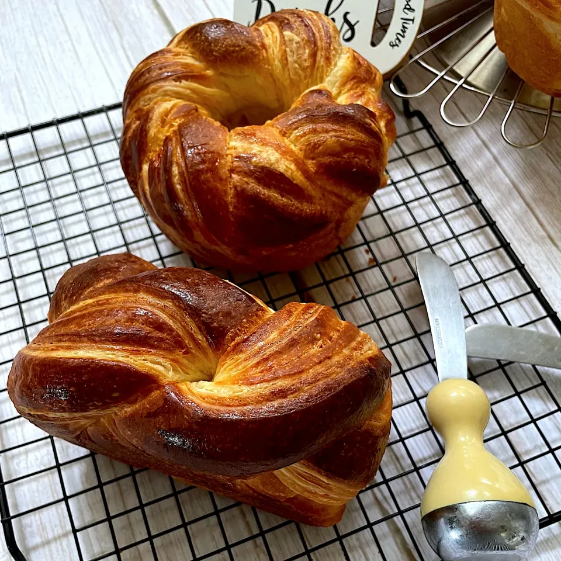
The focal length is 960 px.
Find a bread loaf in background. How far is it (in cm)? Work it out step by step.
Location: (209, 385)
Edge pixels: (37, 336), (384, 438)
Size in the image = sqrt((384 - 37)^2 + (438 - 336)^2) = 362 px
Physical size ≈ 14.4 cm
Depth = focal length * physical size / size in the image = 960 * 14.4 / 362 = 38.2 cm
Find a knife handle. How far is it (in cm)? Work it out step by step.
Location: (466, 450)
Edge pixels: (449, 379), (478, 499)
Size in the image = sqrt((478 - 449)^2 + (499 - 379)^2) = 123 px
Physical size ≈ 5.1 cm
Depth = focal length * physical size / size in the image = 960 * 5.1 / 123 = 39.8 cm
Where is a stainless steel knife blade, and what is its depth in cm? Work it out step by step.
Location: (443, 315)
Edge pixels: (430, 253), (456, 377)
Size in the image = sqrt((456 - 430)^2 + (377 - 253)^2) = 127 px
Physical size ≈ 5.8 cm
Depth = focal length * physical size / size in the image = 960 * 5.8 / 127 = 43.8 cm
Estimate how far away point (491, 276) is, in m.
0.477
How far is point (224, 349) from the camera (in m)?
0.390
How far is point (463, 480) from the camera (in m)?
0.382
